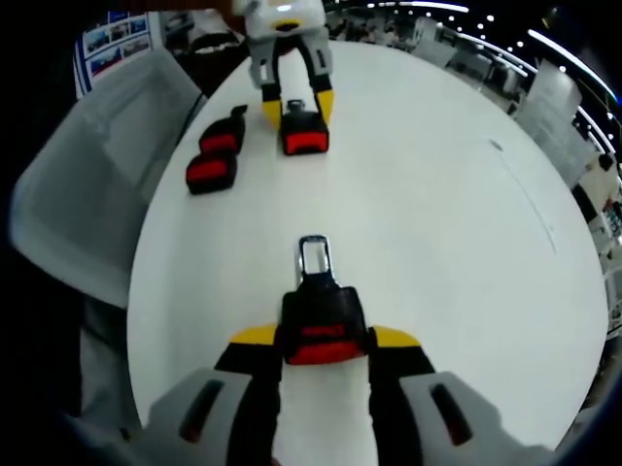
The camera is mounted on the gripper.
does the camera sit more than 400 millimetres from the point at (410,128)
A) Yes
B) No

B) No

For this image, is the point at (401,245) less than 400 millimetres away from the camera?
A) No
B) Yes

B) Yes

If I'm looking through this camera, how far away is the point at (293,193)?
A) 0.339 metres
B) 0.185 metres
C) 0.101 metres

B) 0.185 metres

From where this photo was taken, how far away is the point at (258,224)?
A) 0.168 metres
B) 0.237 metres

A) 0.168 metres

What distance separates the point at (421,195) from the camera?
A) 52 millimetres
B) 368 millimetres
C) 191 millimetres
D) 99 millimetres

C) 191 millimetres

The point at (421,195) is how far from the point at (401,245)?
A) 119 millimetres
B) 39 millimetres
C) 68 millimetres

C) 68 millimetres

